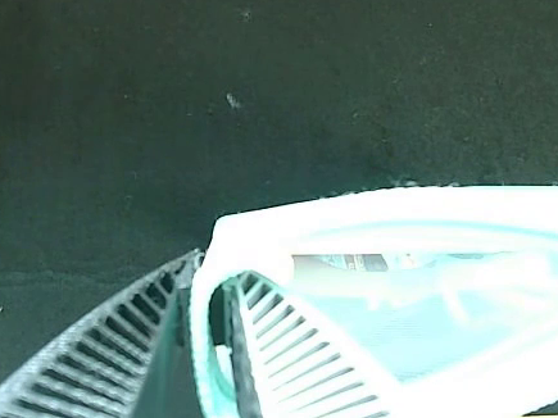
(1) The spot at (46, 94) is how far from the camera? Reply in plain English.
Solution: The spot at (46, 94) sits 25 centimeters from the camera.
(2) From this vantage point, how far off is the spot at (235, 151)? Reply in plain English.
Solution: The distance between the lens and the spot at (235, 151) is 25 centimeters.
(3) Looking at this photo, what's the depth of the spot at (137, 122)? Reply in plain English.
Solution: Measured from the camera, the spot at (137, 122) is 25 centimeters away.
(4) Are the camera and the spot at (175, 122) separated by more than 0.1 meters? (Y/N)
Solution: Y
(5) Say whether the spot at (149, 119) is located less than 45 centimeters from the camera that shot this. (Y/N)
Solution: Y
